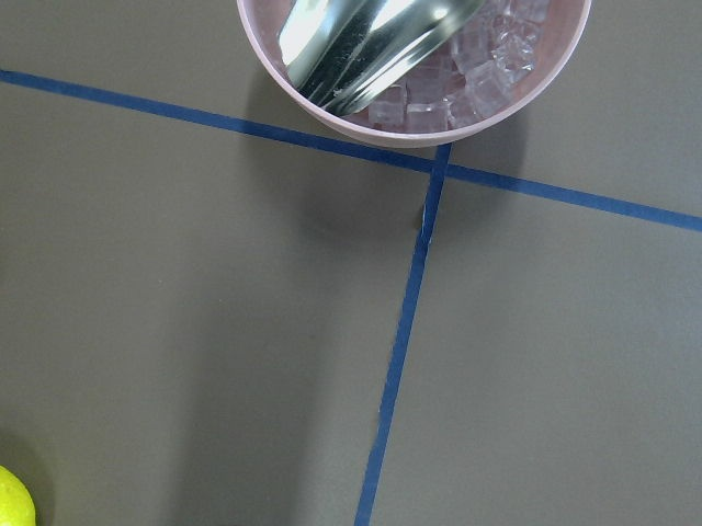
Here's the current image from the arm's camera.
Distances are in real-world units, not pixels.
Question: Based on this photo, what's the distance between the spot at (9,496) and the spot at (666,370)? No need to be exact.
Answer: 46 cm

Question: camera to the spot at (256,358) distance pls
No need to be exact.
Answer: 36 cm

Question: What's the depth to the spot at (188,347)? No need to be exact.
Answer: 36 cm

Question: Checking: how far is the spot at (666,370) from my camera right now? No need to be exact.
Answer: 36 cm

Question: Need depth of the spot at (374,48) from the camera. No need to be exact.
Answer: 31 cm

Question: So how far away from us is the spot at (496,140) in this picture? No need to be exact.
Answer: 37 cm

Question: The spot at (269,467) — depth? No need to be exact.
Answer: 36 cm

